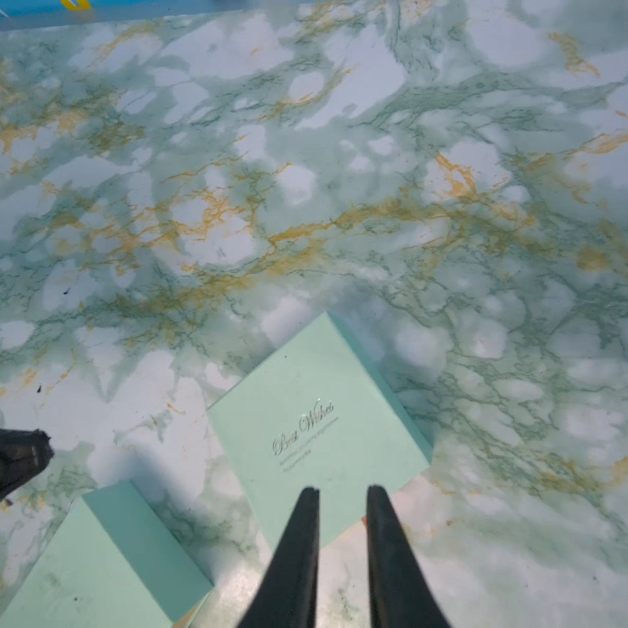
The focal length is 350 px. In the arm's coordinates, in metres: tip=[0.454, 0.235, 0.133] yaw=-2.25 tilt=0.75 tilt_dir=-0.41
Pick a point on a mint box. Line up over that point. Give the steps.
Mint box: pixel (316, 435)
Going straight down, the gripper lands at: (334, 508)
Error right in the image ≈ -0.029 m
Error up in the image ≈ 0.012 m
Image right, in the arm's axes = (cos(yaw), sin(yaw)) = (cos(-2.25), sin(-2.25)) = (-0.628, -0.778)
Image up, in the arm's axes = (-sin(yaw), cos(yaw)) = (0.778, -0.628)
Move = error right × image right + error up × image up = -0.029 × (-0.628, -0.778) + 0.012 × (0.778, -0.628) = (0.028, 0.015) m
Goal = tip + move = (0.454, 0.235) + (0.028, 0.015) = (0.482, 0.250) m
Length of the move = √(0.028² + 0.015²) = 0.032 m
Already lined up (within 0.02 m)? 0.032 ≥ 0.02, so no
